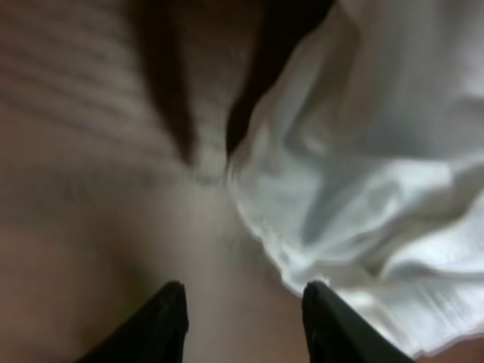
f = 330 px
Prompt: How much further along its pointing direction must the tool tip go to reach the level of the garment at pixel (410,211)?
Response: 30 millimetres

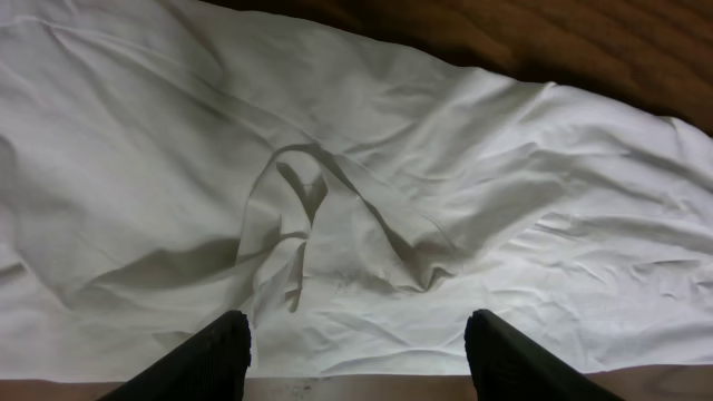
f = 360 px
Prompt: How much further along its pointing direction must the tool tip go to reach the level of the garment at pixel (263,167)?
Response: 77 millimetres

